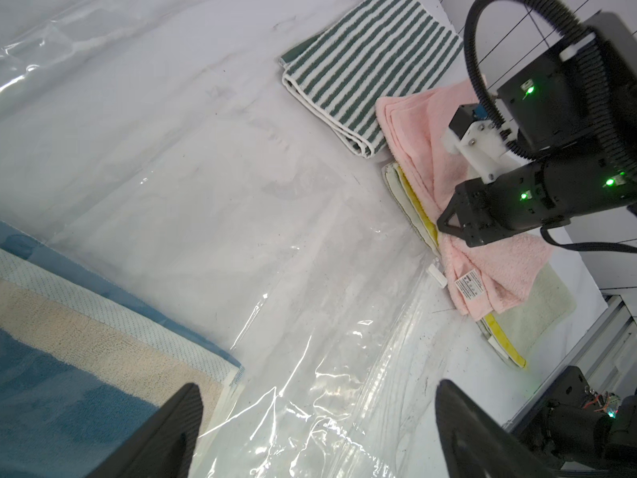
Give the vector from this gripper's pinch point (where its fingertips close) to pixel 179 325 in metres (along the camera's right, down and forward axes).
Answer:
(-0.134, 0.030, 0.165)

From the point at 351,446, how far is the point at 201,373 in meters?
0.18

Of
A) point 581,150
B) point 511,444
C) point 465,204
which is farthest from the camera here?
point 465,204

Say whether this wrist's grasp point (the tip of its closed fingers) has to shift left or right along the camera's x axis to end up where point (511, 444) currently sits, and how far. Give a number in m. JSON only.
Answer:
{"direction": "right", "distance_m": 0.052}

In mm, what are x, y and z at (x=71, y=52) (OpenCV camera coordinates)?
(-273, -192, 280)

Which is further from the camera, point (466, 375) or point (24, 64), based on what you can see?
point (466, 375)

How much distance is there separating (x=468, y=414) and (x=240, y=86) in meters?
0.39

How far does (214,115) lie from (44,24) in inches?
7.63

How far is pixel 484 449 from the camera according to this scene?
6.9 cm

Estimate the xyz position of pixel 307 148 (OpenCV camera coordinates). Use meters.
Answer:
(-0.016, -0.114, 0.363)

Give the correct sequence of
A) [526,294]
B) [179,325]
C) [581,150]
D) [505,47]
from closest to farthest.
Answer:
1. [581,150]
2. [179,325]
3. [526,294]
4. [505,47]

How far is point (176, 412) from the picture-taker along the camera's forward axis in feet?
0.25

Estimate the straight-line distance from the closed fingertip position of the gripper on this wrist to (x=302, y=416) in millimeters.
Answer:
227

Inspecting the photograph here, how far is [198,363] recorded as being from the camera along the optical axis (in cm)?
25.8

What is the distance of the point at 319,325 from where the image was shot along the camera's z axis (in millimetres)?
313

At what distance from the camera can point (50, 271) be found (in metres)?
0.23

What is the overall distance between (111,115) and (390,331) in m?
0.40

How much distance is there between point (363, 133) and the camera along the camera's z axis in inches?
15.11

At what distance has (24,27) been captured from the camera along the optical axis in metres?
0.27

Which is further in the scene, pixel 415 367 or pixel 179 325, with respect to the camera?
pixel 415 367

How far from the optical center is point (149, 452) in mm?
64

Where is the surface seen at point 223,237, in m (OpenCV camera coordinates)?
(-0.107, -0.002, 0.295)

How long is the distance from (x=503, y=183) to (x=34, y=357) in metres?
0.45

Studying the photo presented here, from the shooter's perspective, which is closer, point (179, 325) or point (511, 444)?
point (511, 444)

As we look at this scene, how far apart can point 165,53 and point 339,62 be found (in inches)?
9.57

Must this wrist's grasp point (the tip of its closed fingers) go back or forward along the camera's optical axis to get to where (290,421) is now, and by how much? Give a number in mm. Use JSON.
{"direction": "forward", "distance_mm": 183}

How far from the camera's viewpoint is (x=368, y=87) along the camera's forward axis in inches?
16.52
